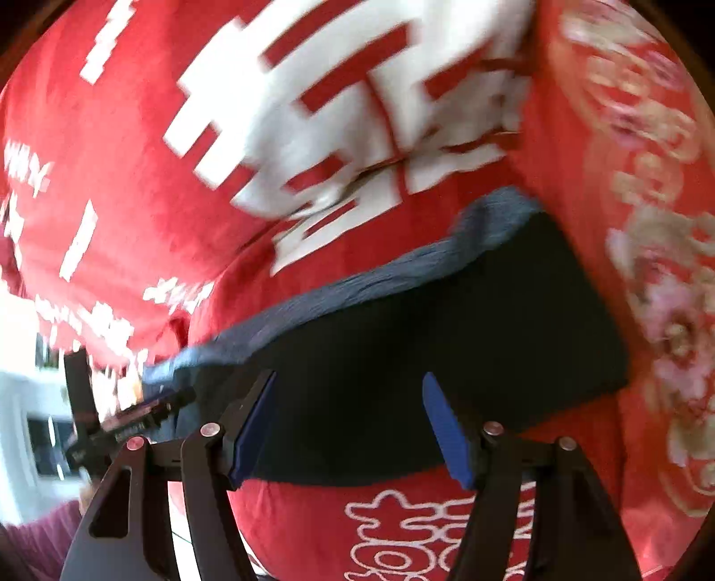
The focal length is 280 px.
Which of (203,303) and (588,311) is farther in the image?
(203,303)

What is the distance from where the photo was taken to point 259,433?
89mm

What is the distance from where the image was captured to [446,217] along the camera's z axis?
0.209 m

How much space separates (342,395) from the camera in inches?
8.29

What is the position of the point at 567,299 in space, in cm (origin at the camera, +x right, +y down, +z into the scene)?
(13.4, -0.3, 13.3)

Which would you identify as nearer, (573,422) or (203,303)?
(573,422)

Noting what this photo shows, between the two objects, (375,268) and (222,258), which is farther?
(222,258)

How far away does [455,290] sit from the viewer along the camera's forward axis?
7.31 inches

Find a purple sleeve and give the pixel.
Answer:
(40, 541)

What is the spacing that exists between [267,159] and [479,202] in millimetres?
184

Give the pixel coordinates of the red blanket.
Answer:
(112,157)

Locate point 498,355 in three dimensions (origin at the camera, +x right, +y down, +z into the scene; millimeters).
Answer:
(92, 32, 154)

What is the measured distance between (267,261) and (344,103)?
21.8cm

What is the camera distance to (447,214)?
0.210 meters

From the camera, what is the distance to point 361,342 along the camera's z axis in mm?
214

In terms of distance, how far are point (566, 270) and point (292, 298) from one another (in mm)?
246

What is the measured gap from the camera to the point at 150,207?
0.249 meters

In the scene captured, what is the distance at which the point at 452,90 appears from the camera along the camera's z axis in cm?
17.1

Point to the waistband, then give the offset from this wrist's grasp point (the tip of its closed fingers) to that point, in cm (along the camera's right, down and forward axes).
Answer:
(358, 282), offset (0.4, -5.5, 10.3)

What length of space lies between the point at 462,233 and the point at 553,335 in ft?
0.326
